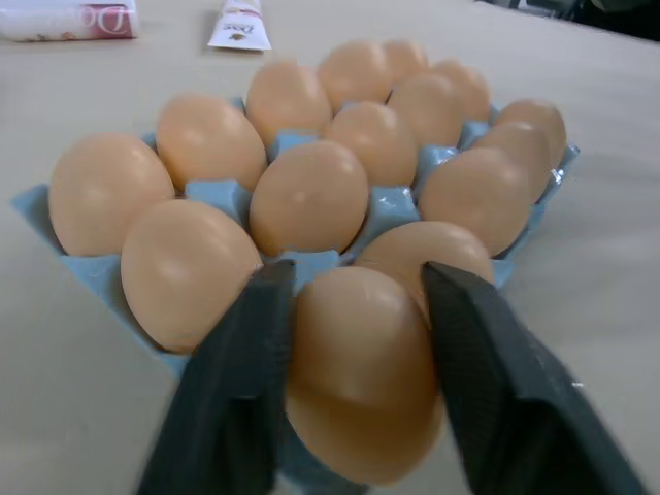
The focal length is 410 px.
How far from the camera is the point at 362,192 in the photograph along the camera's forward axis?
13.9cm

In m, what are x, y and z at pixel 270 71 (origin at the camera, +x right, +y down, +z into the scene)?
(-0.026, -0.078, 0.178)

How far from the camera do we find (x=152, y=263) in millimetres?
105

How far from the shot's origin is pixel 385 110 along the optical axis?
6.79 inches

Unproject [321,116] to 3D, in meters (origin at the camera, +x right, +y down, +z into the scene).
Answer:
(-0.004, -0.060, 0.182)

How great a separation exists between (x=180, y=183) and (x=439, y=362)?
11.2 cm

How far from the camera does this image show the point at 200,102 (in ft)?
0.44

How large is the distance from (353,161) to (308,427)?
87 millimetres

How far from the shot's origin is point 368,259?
12.6 centimetres

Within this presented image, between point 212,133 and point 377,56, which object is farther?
point 377,56

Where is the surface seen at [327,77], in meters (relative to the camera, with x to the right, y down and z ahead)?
(-0.001, -0.088, 0.209)

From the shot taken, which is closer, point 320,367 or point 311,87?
point 320,367

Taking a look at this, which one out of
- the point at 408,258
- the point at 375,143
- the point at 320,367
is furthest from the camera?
the point at 375,143

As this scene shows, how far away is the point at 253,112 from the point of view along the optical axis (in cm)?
17.7

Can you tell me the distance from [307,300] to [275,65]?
0.13 meters

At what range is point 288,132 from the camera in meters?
0.17

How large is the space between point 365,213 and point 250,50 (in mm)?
269

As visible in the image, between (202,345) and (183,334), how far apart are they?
1.51 inches

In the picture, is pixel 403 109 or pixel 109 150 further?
pixel 403 109

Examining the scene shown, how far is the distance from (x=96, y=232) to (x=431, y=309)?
4.20 inches

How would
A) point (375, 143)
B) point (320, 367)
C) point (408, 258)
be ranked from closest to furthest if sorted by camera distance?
point (320, 367), point (408, 258), point (375, 143)

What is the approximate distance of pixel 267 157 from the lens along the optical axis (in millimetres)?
173

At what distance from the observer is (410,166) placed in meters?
0.17
